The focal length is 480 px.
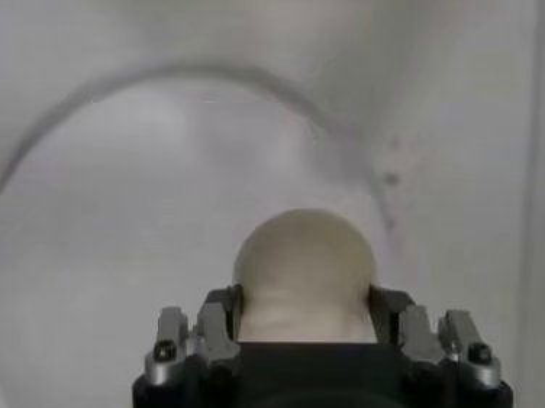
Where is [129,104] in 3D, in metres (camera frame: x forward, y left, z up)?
(0.353, 0.106, 0.074)

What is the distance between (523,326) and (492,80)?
9.11 inches

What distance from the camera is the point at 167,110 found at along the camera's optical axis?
0.359 metres

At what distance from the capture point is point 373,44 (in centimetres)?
40.5

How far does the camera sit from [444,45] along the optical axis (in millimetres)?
420

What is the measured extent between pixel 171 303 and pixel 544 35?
1.380 ft

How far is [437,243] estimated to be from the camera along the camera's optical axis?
419 millimetres

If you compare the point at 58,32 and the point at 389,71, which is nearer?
the point at 58,32

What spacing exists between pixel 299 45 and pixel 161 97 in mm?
123

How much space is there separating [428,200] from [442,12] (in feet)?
0.563

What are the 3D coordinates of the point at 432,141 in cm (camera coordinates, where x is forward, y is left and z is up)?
(41.8, -14.3, 5.6)

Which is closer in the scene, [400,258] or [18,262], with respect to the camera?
[18,262]

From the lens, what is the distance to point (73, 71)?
355mm

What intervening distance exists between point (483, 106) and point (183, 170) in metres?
0.278

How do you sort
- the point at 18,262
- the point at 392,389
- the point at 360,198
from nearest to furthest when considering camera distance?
the point at 392,389 < the point at 18,262 < the point at 360,198

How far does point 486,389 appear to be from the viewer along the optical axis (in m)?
0.147

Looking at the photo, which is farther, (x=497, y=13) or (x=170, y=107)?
(x=497, y=13)

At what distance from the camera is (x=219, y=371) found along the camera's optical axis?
147 mm

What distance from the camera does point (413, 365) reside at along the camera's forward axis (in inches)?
5.88

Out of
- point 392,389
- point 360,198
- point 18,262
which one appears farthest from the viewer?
point 360,198

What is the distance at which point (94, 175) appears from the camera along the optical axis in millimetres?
348

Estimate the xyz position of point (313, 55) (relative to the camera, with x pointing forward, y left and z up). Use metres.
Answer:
(0.393, -0.035, 0.125)

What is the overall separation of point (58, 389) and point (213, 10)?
0.309 m
